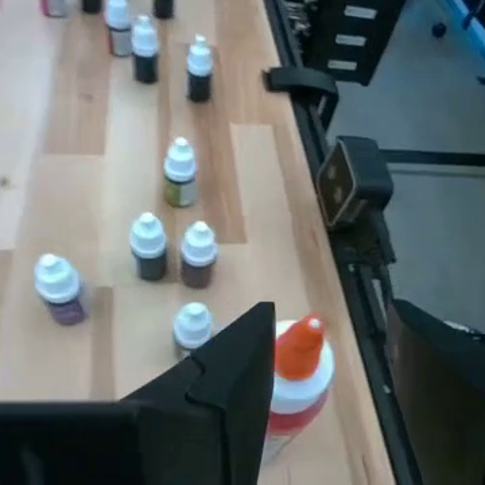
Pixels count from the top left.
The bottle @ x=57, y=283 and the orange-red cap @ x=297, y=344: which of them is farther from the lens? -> That's the bottle.
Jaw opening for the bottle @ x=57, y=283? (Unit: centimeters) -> Something like 1.8 cm.
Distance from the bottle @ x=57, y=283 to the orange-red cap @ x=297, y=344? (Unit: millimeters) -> Approximately 129 mm.
